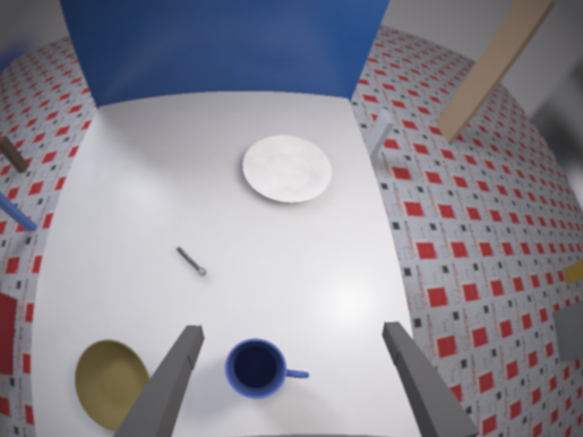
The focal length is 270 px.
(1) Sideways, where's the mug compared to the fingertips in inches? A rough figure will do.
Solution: left: 2
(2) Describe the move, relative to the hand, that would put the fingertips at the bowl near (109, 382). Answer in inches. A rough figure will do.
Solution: left: 12, down: 10 and forward: 5
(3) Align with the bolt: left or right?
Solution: left
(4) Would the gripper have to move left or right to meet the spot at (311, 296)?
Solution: right
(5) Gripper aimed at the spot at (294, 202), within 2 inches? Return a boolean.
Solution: True
